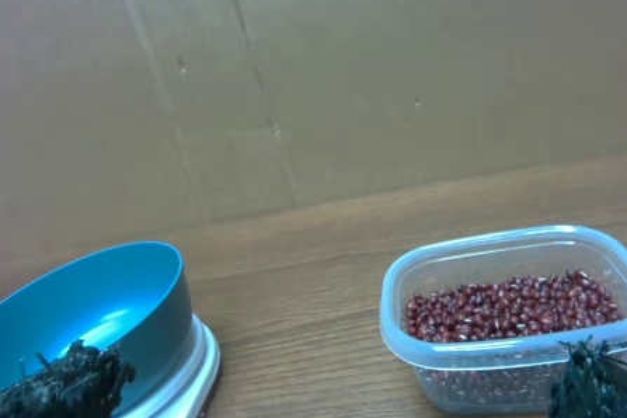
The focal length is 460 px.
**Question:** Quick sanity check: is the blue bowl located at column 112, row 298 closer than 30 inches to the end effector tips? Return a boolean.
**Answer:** True

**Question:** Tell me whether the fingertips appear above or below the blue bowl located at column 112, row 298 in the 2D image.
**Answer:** Below

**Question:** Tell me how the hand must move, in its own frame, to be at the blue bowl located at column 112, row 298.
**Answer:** 8.3 inches to the left; 6.7 inches down; 10.4 inches forward

